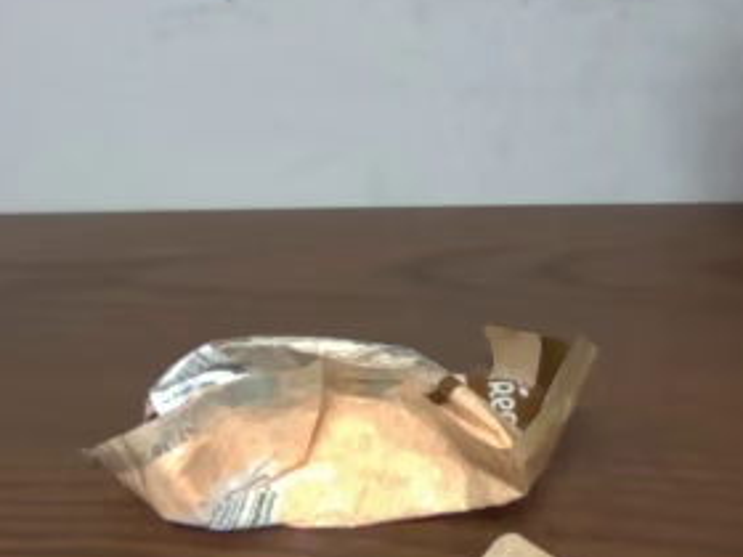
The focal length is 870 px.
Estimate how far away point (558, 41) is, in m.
0.56
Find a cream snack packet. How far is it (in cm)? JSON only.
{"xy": [311, 433], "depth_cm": 34.4}
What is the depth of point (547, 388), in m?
0.34
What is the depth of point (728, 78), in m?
0.57
